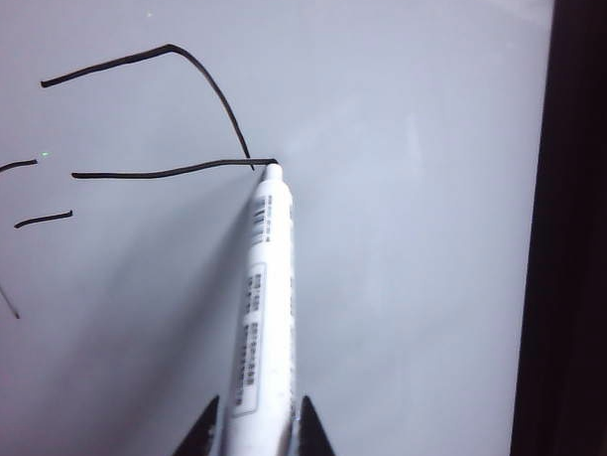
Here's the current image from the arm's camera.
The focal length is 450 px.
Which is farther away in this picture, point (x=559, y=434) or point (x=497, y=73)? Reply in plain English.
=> It would be point (x=559, y=434).
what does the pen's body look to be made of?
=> white plastic
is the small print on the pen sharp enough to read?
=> no, too blurry
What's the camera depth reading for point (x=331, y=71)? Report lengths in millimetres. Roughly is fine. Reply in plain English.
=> It's 161 mm away.
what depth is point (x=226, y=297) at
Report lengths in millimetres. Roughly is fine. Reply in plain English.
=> The camera is 231 mm from point (x=226, y=297).
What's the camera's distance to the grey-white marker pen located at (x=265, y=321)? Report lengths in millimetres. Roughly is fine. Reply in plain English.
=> Looks like 112 mm.
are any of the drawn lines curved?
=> yes, the upper one bends down
